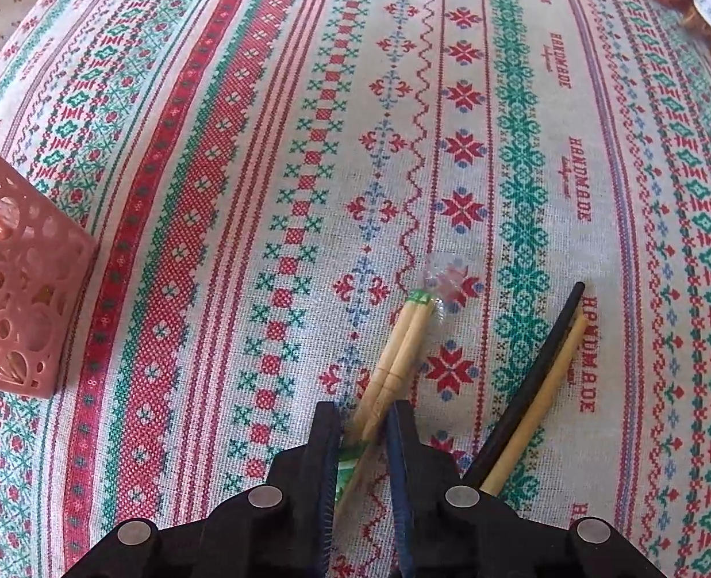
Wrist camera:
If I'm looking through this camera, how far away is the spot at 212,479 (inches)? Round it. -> approx. 5 inches
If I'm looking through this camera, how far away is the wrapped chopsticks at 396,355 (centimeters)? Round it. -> approx. 13 centimeters
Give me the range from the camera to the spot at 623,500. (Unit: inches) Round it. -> approx. 4 inches
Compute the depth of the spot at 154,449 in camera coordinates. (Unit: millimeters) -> approx. 126 millimeters
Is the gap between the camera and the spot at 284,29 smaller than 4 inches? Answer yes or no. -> no
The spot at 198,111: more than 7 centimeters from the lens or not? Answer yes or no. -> yes
